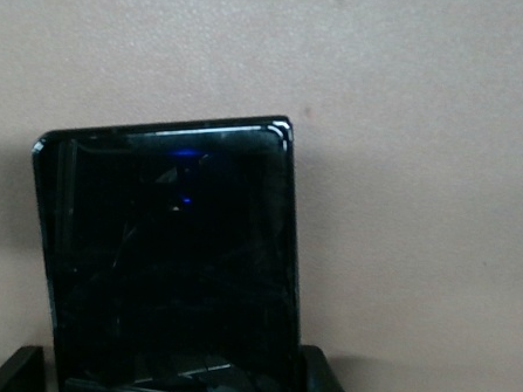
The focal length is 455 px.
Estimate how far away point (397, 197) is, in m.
0.134
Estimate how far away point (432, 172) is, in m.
0.133
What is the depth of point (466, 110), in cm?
13.0
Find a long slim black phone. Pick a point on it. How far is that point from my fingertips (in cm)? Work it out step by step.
Where the fingertips would meet: pixel (169, 359), depth ≈ 16.4 cm
Long slim black phone: pixel (170, 252), depth ≈ 12.2 cm
Ahead = object depth - fingertip depth = 12.2 - 16.4 = -4.2 cm
Right of the fingertips ≈ 0.3 cm
Down from the fingertips ≈ -4.5 cm
Total distance = √(ahead² + right² + down²) = √((-4.2)² + 0.3² + (-4.5)²) = 6.2 cm
